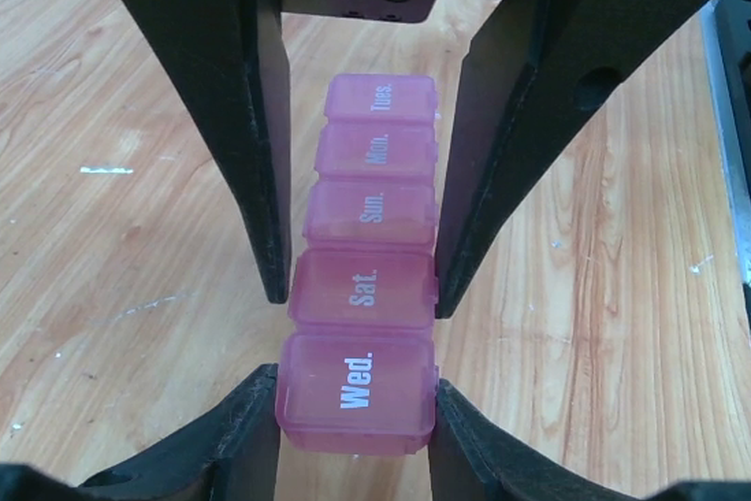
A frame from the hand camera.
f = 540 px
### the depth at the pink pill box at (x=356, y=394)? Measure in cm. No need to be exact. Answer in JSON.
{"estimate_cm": 13}

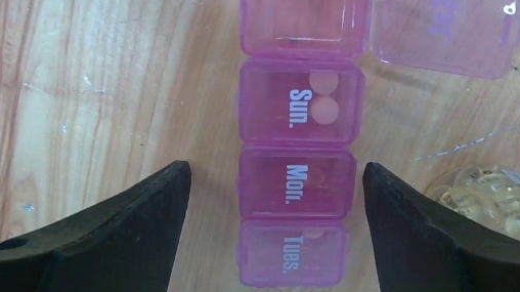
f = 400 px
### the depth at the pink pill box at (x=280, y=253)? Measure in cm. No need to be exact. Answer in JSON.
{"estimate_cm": 14}

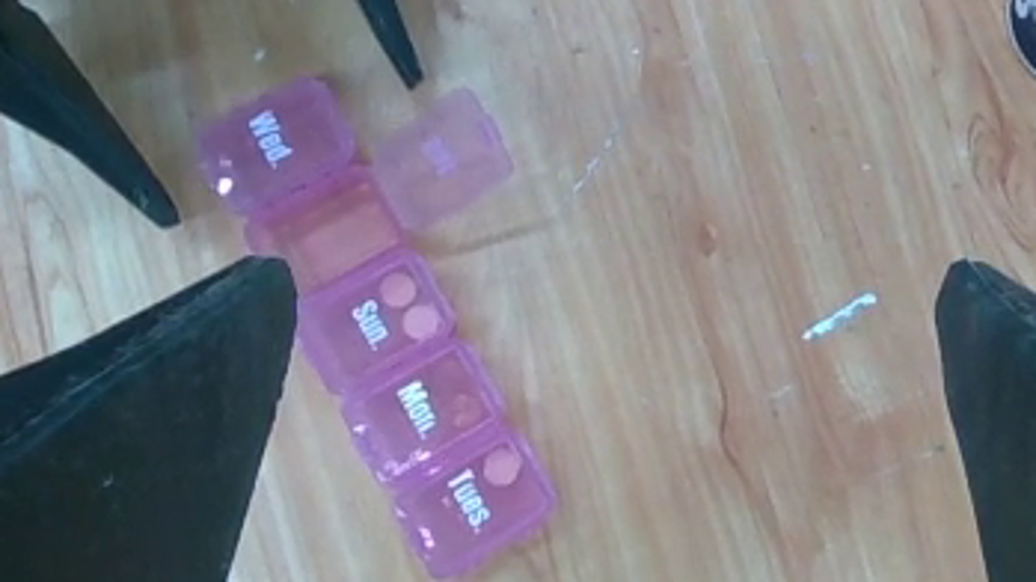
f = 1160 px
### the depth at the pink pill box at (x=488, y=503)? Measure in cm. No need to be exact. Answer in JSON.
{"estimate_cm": 32}

